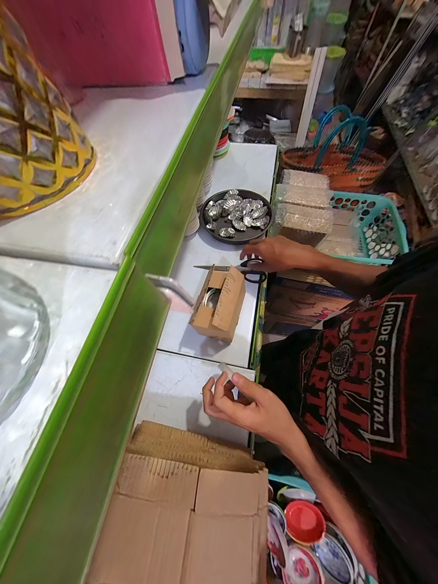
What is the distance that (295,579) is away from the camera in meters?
0.441

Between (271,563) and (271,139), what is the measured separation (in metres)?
2.585

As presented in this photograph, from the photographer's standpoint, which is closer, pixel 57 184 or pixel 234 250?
pixel 57 184

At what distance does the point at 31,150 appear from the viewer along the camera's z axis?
0.337 ft

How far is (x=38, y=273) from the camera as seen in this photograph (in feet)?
0.327

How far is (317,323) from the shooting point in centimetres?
107.2

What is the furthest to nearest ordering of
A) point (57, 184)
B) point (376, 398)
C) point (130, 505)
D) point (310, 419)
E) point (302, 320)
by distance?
point (302, 320), point (310, 419), point (130, 505), point (376, 398), point (57, 184)

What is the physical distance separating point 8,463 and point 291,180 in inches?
31.70

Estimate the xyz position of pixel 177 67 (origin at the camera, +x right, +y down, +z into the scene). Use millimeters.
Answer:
(-40, -218, 181)

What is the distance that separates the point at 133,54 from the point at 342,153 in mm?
995

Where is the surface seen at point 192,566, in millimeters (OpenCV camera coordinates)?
(-31, 320, 217)

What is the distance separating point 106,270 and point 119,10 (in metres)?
0.249

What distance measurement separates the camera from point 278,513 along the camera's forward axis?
487 millimetres

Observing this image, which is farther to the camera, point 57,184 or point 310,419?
point 310,419

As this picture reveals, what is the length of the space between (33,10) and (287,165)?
77.4 centimetres

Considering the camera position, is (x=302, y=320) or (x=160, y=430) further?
(x=302, y=320)

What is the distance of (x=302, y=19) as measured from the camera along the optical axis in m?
1.345

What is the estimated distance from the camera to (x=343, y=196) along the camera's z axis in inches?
29.32

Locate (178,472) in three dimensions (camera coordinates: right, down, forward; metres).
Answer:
(-0.056, 0.248, 0.256)

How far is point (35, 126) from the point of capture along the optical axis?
0.328 feet

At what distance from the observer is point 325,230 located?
540mm

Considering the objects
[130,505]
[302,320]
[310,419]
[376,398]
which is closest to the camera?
[376,398]

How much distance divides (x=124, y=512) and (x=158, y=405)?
15.0 centimetres
